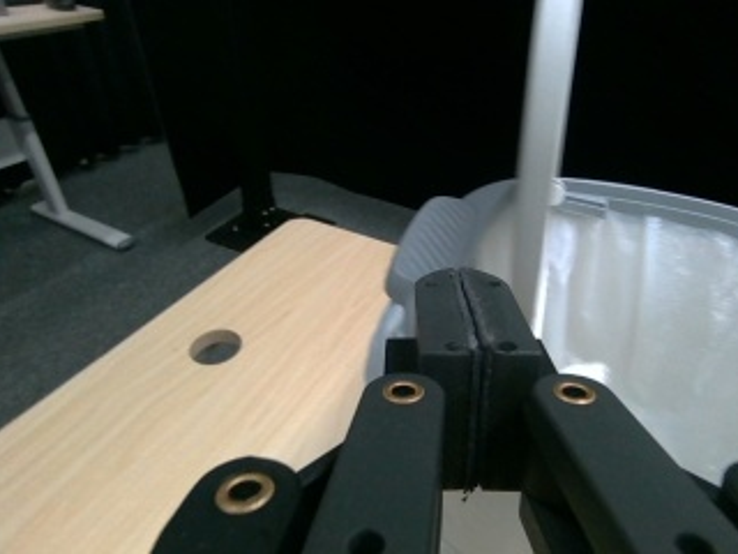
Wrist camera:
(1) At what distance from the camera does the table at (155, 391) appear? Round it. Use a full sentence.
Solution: From the viewpoint of this photo, the table at (155, 391) is 47 cm away.
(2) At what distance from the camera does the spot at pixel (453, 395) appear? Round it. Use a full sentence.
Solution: From the viewpoint of this photo, the spot at pixel (453, 395) is 8 cm away.
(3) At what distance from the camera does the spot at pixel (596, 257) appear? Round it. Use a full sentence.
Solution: From the viewpoint of this photo, the spot at pixel (596, 257) is 26 cm away.
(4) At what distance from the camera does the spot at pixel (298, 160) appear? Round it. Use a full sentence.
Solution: From the viewpoint of this photo, the spot at pixel (298, 160) is 189 cm away.
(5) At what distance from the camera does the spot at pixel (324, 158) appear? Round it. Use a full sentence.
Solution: From the viewpoint of this photo, the spot at pixel (324, 158) is 180 cm away.
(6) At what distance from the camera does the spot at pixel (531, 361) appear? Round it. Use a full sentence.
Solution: From the viewpoint of this photo, the spot at pixel (531, 361) is 8 cm away.
